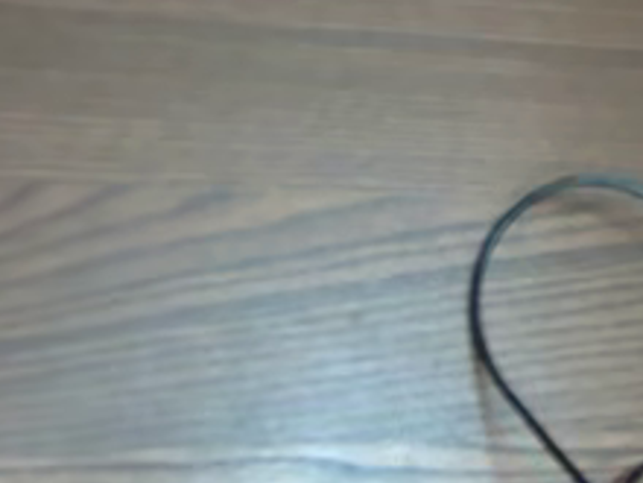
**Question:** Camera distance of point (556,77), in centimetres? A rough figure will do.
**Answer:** The depth is 51 cm.

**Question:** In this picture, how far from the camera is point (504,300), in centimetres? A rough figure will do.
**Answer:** About 46 cm.

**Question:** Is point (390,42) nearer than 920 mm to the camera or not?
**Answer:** Yes.

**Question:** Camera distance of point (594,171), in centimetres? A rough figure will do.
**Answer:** Looks like 49 cm.

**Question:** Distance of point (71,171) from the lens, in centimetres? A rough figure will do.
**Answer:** It's 45 cm away.

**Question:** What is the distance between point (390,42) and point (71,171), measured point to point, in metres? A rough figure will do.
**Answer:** roughly 0.17 m

